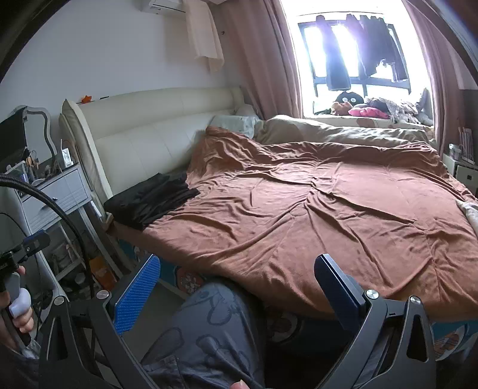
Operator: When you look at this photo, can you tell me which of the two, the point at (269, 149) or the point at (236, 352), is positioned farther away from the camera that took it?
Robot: the point at (269, 149)
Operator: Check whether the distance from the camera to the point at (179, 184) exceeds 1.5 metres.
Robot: no
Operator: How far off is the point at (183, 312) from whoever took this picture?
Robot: 0.246 metres
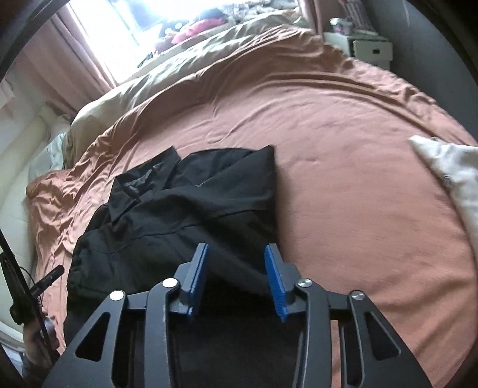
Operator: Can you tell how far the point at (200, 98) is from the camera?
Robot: 0.517 metres
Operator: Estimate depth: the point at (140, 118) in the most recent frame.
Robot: 0.536 metres
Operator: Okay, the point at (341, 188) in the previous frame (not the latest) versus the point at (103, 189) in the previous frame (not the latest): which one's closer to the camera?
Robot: the point at (341, 188) in the previous frame (not the latest)
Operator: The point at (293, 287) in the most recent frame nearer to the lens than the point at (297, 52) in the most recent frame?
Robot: yes
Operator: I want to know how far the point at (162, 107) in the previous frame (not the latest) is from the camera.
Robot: 1.058 metres
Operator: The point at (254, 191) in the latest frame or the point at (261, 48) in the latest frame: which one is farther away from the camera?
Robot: the point at (261, 48) in the latest frame
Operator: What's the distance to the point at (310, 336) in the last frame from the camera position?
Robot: 0.047 metres
